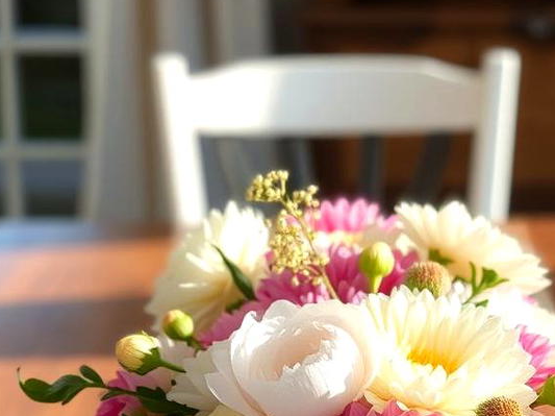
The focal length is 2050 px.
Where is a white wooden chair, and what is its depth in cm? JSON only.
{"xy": [339, 113], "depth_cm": 250.0}
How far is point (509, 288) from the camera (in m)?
1.41
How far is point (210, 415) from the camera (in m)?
1.30
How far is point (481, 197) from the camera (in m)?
2.44
